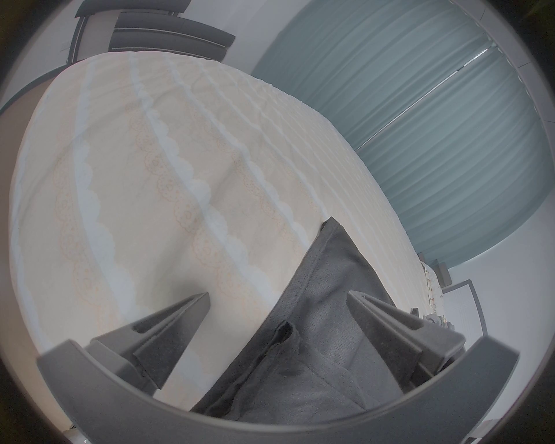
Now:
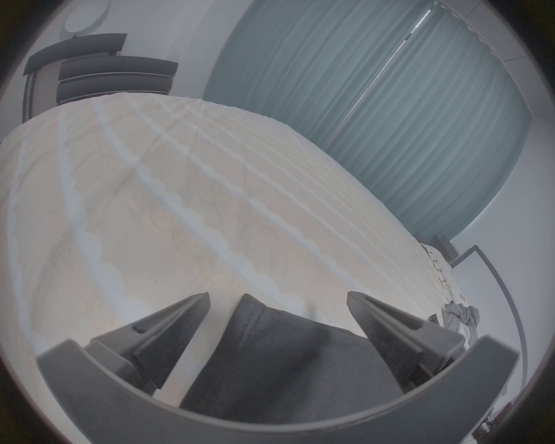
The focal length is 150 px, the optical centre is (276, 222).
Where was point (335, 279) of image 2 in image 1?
[359, 238]
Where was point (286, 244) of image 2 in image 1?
[338, 207]
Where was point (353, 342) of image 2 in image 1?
[367, 270]
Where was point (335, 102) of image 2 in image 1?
[377, 111]
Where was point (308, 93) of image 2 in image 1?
[354, 96]
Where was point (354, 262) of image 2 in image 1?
[369, 236]
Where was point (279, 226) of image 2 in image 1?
[334, 197]
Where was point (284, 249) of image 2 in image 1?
[337, 210]
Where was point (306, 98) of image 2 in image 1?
[351, 100]
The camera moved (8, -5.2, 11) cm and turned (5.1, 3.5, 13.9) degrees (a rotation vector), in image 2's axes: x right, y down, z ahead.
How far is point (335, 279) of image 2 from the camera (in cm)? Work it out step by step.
In image 1: (359, 238)
Lens distortion: too large to triangulate
Depth by eye ≈ 16.9 cm
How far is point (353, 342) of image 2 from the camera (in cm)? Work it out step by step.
In image 1: (367, 270)
Lens distortion: too large to triangulate
Depth by eye ≈ 10.8 cm
